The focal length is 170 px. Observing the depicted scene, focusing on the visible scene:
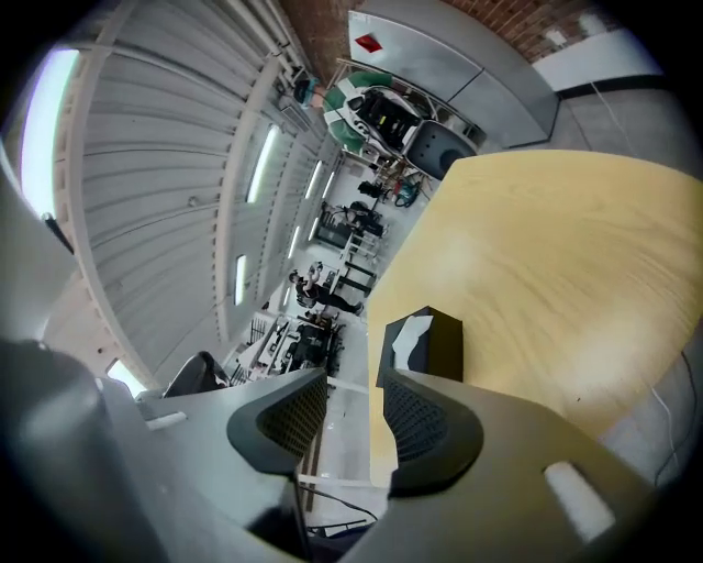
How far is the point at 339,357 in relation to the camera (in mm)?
3484

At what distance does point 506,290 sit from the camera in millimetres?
171

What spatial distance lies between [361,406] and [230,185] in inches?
135.17

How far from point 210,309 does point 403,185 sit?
4392mm

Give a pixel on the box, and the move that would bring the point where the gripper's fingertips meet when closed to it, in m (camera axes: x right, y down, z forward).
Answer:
(438, 344), offset (0.116, 0.021, 0.085)

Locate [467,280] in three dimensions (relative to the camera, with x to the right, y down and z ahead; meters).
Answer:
(0.192, -0.008, 0.246)

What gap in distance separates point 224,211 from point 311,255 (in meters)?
2.686

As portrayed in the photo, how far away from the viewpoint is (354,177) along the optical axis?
4.610m

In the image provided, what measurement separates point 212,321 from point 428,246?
4007 mm

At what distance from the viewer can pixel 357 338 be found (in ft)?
9.745

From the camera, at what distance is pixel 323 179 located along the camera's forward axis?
4.459 m

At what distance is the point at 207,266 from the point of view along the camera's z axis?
2210mm

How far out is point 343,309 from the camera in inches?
134.63

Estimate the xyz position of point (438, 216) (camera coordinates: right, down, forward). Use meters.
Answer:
(0.235, -0.190, 0.405)

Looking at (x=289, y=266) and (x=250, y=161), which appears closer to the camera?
(x=250, y=161)

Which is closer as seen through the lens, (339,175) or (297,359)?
(297,359)

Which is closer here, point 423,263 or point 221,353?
point 423,263

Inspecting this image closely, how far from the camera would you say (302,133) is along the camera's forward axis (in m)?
2.980
